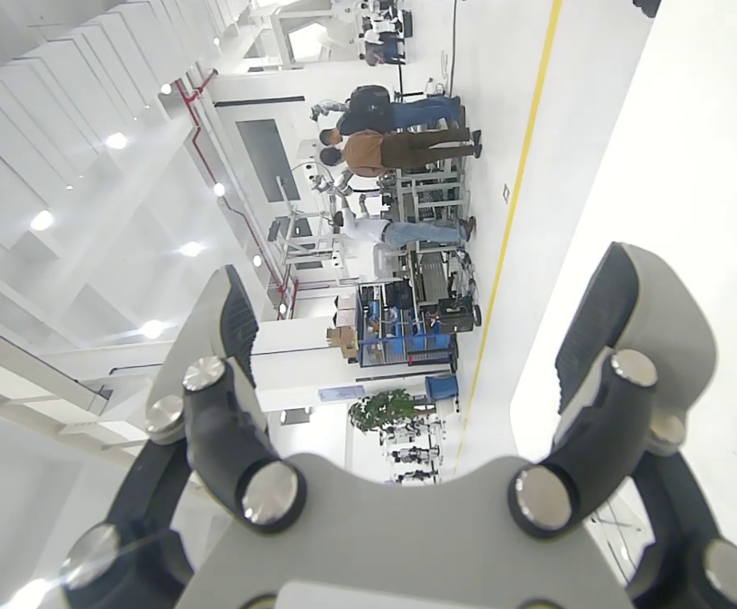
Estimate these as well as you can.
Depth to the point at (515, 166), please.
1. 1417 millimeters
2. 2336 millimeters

2

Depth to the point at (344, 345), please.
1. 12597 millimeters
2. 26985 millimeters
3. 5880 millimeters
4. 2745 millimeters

3

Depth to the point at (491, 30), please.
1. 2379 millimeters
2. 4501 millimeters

1

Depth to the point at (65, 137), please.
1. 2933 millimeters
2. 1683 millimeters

1

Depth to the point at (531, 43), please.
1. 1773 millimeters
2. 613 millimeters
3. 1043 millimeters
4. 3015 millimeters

1

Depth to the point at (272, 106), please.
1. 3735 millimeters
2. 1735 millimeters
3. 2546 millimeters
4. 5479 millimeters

4

